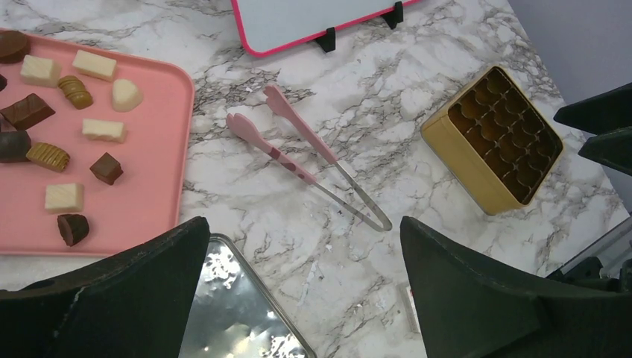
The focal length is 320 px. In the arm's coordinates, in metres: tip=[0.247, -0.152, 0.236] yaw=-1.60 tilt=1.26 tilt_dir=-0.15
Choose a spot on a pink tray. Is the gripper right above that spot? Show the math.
Pink tray: at (130, 209)
Going straight down, the gripper lands at: (238, 270)
Offset right in the picture ≈ -0.111 m
Offset up in the picture ≈ 0.057 m
Picture right, in the arm's axes = (cos(yaw), sin(yaw)) = (cos(-1.60), sin(-1.60)) = (-0.029, -1.000)
Picture up, in the arm's axes = (-sin(yaw), cos(yaw)) = (1.000, -0.029)
Move = offset right * picture right + offset up * picture up = -0.111 * (-0.029, -1.000) + 0.057 * (1.000, -0.029) = (0.060, 0.109) m
Goal = tip + move = (0.247, -0.152) + (0.060, 0.109) = (0.307, -0.043) m
Length of the move = sqrt(0.060^2 + 0.109^2) = 0.124 m
Lined up (within 0.02 m)? 0.124 >= 0.02, so no
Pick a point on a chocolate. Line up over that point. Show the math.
Chocolate: at (29, 111)
Going straight down, the gripper lands at: (238, 270)
Offset right in the picture ≈ -0.208 m
Offset up in the picture ≈ 0.138 m
Picture right, in the arm's axes = (cos(yaw), sin(yaw)) = (cos(-1.60), sin(-1.60)) = (-0.029, -1.000)
Picture up, in the arm's axes = (-sin(yaw), cos(yaw)) = (1.000, -0.029)
Move = offset right * picture right + offset up * picture up = -0.208 * (-0.029, -1.000) + 0.138 * (1.000, -0.029) = (0.144, 0.204) m
Goal = tip + move = (0.247, -0.152) + (0.144, 0.204) = (0.391, 0.052) m
Length of the move = sqrt(0.144^2 + 0.204^2) = 0.250 m
Already lined up (within 0.02 m)? 0.250 >= 0.02, so no
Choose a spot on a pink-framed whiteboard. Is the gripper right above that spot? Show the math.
Pink-framed whiteboard: at (279, 24)
Going straight down, the gripper lands at: (238, 270)
Offset right in the picture ≈ 0.021 m
Offset up in the picture ≈ 0.296 m
Picture right, in the arm's axes = (cos(yaw), sin(yaw)) = (cos(-1.60), sin(-1.60)) = (-0.029, -1.000)
Picture up, in the arm's axes = (-sin(yaw), cos(yaw)) = (1.000, -0.029)
Move = offset right * picture right + offset up * picture up = 0.021 * (-0.029, -1.000) + 0.296 * (1.000, -0.029) = (0.295, -0.030) m
Goal = tip + move = (0.247, -0.152) + (0.295, -0.030) = (0.542, -0.182) m
Length of the move = sqrt(0.295^2 + (-0.030)^2) = 0.297 m
Lined up (within 0.02 m)? 0.297 >= 0.02, so no
